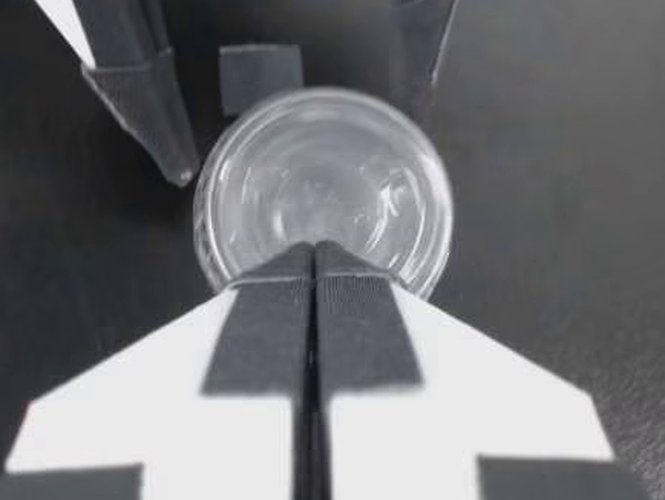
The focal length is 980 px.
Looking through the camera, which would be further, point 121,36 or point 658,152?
point 658,152

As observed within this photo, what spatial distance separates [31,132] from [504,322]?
0.101 meters

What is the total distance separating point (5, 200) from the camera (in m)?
0.187

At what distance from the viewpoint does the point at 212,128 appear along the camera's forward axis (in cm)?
19.9

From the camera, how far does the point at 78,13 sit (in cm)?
13.6

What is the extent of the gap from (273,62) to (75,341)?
2.81 inches

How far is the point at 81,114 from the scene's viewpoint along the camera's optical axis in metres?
0.195

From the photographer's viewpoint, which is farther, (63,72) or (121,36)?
(63,72)

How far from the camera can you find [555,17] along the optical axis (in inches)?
8.84

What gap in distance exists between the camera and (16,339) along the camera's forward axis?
17.8 centimetres

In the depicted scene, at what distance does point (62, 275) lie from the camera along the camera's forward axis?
0.183 m

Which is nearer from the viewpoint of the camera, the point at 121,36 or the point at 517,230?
the point at 121,36

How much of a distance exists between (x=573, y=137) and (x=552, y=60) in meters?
0.019

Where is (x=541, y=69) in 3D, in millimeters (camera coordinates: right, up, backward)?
(47, 40, -219)

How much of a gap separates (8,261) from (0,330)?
0.52 inches

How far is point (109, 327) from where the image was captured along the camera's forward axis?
181mm

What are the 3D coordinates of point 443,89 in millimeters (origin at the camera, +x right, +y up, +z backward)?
(24, 35, -212)

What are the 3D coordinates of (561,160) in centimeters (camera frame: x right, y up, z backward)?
(4.9, 1.9, -21.1)

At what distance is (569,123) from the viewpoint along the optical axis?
21.5 cm

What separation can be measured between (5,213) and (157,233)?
29 millimetres

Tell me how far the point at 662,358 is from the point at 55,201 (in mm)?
124
